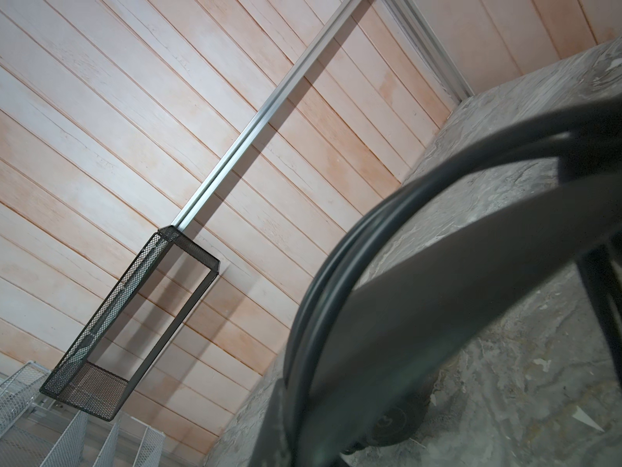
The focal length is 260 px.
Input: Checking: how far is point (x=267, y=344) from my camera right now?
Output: Approximately 687 millimeters.
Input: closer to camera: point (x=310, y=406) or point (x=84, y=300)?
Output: Point (x=310, y=406).
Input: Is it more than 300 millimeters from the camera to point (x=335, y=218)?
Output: Yes.
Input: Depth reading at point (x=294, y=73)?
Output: Approximately 612 millimeters.
